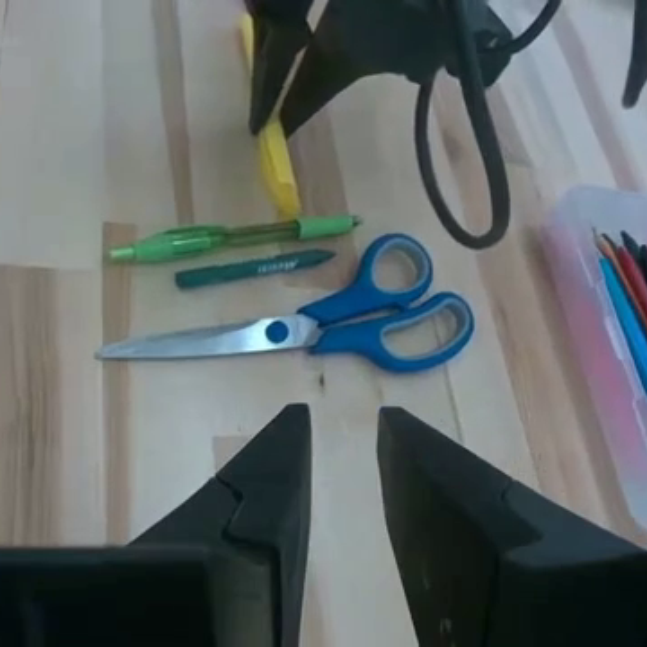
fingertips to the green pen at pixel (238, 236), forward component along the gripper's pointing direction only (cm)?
Projected onto the approach axis, the distance from the fingertips to the green pen at pixel (238, 236) comes to 19.1 cm.
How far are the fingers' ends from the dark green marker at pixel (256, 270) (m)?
The Euclidean distance from the gripper fingertips to the dark green marker at pixel (256, 270) is 0.182 m.
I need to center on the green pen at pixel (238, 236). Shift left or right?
Relative to my fingers, the green pen at pixel (238, 236) is on my left.
